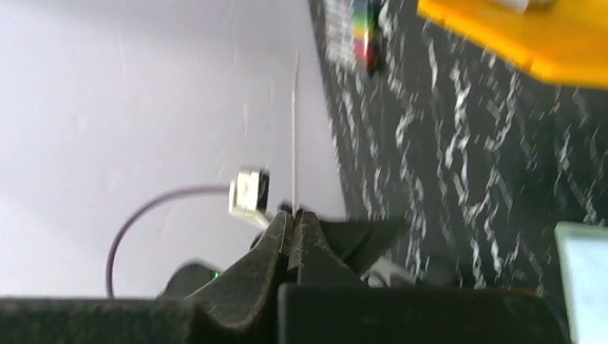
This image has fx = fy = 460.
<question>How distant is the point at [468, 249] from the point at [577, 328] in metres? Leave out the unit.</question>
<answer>0.165</answer>
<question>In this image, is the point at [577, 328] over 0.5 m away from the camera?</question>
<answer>no</answer>
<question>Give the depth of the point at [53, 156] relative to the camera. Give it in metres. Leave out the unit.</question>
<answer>0.743</answer>
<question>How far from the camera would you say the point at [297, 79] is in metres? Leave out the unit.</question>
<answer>0.861</answer>
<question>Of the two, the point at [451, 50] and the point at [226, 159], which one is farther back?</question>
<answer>point at [226, 159]</answer>
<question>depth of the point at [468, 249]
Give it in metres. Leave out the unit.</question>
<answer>0.518</answer>
